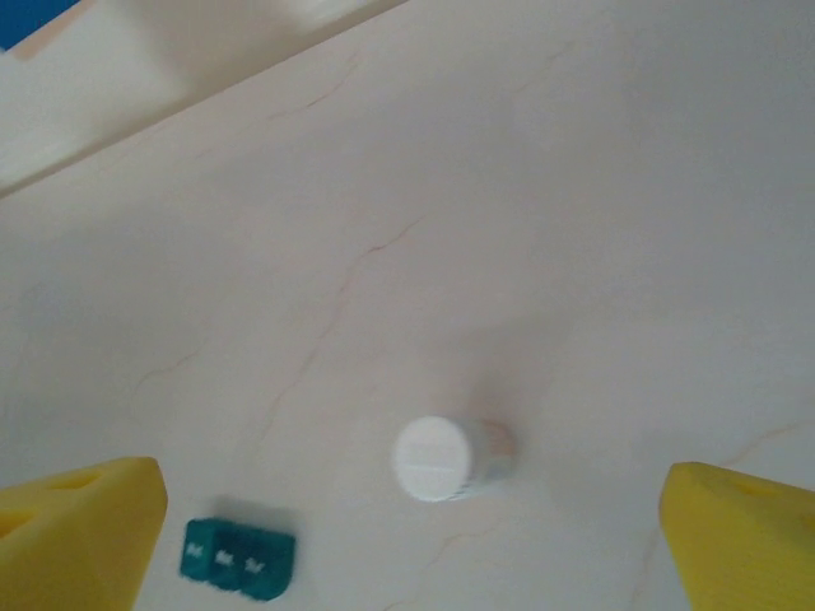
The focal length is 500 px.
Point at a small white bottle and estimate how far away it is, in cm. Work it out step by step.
Location: (448, 458)
Edge pixels: (453, 419), (453, 499)
Size in pixels = 499 - 419 = 80 px
Actual size: about 3.7 cm
Depth = focal length * actual size / size in pixels = 500 * 3.7 / 80 = 23.1 cm
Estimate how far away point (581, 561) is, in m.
0.273
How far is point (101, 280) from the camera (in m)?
0.530
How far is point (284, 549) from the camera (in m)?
0.343
